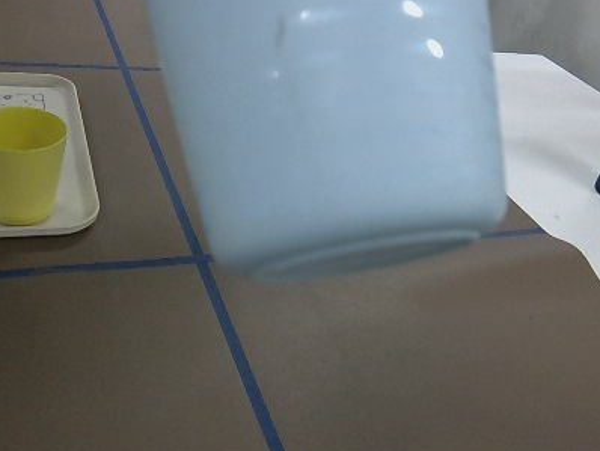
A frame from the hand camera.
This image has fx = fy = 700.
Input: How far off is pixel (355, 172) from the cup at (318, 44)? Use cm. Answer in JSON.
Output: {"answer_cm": 2.7}
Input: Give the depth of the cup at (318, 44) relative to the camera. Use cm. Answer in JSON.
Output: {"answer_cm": 14.0}
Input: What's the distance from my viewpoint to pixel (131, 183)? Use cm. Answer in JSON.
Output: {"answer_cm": 69.4}
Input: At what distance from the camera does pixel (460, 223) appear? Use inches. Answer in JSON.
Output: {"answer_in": 5.9}
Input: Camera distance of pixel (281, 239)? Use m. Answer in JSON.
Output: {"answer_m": 0.149}
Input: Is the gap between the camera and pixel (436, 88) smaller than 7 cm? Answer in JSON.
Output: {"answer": false}
